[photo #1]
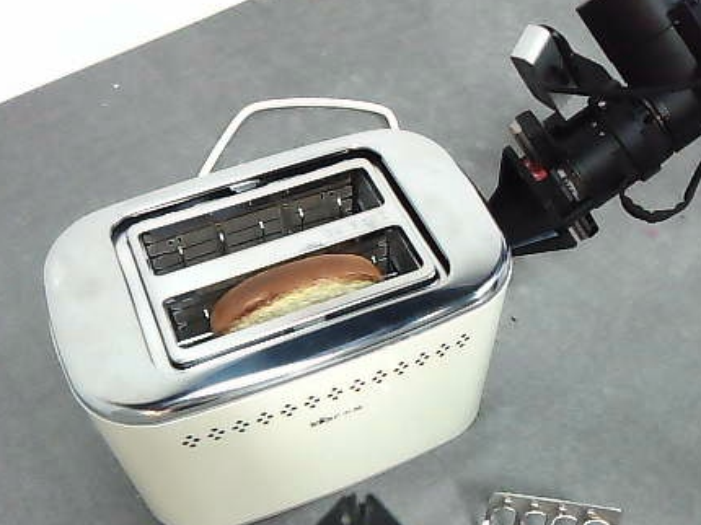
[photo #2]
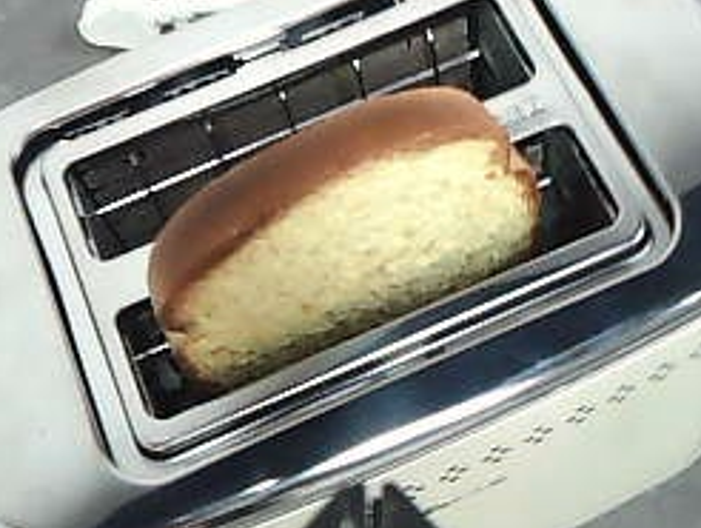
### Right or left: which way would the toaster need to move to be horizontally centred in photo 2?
Left.

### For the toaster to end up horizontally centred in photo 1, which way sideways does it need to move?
Right.

